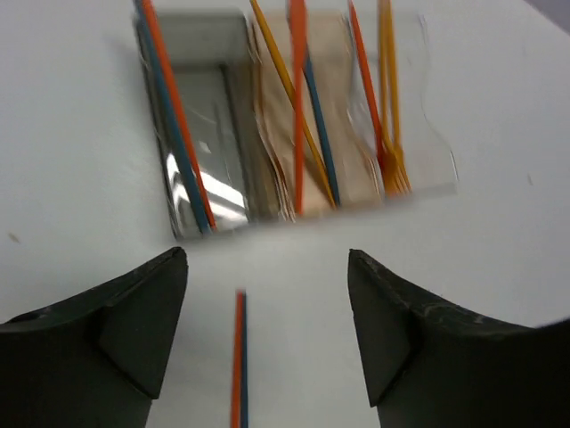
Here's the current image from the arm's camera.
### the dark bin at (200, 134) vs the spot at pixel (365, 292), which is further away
The dark bin at (200, 134)

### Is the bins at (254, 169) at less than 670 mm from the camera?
Yes

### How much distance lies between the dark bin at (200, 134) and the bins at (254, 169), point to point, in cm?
5.8 cm

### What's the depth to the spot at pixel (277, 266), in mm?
318 mm

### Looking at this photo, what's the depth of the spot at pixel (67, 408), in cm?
7.1 cm

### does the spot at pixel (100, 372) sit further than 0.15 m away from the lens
No

